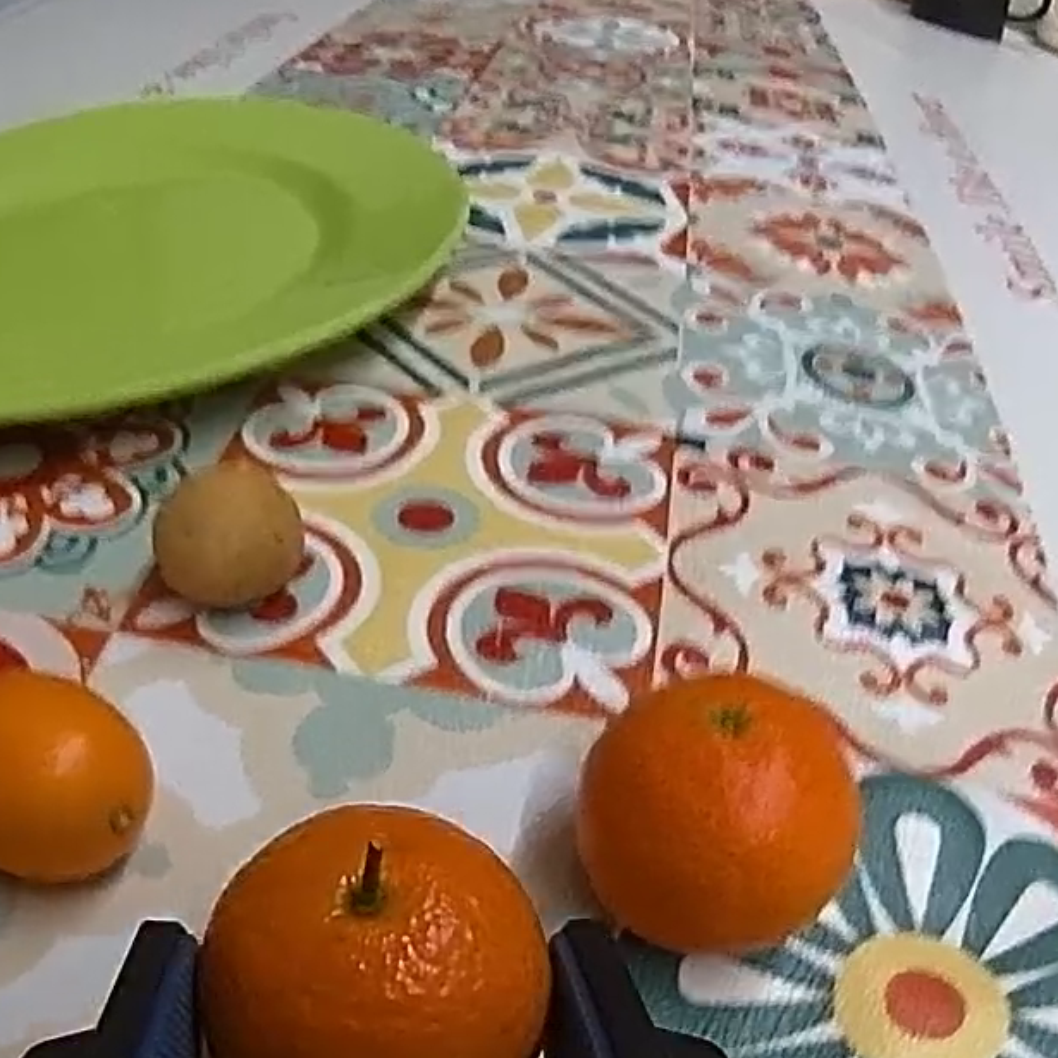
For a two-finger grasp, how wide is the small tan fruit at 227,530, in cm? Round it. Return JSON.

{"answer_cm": 3}

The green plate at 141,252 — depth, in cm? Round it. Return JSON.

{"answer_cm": 30}

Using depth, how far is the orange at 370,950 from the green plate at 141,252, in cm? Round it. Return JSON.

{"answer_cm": 26}

